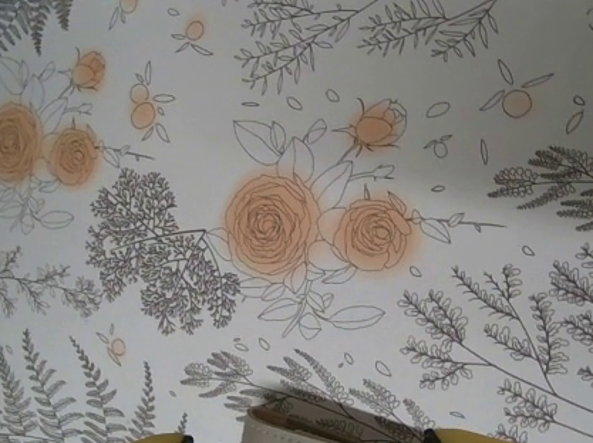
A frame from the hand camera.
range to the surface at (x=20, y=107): 274 millimetres
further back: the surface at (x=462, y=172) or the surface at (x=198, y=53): the surface at (x=198, y=53)
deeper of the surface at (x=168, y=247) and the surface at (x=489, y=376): the surface at (x=168, y=247)
